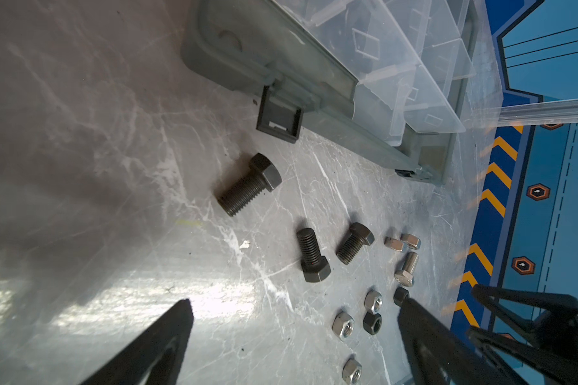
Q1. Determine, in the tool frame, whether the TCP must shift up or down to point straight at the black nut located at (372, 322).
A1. Down.

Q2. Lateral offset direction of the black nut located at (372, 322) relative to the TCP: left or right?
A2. Right.

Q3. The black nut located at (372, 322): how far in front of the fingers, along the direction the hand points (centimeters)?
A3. 11.4 centimeters.

